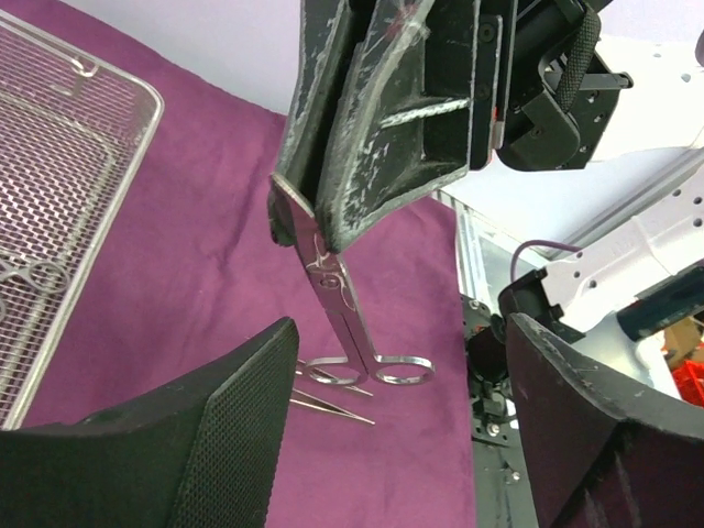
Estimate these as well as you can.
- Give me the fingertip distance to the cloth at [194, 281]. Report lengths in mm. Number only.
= 324
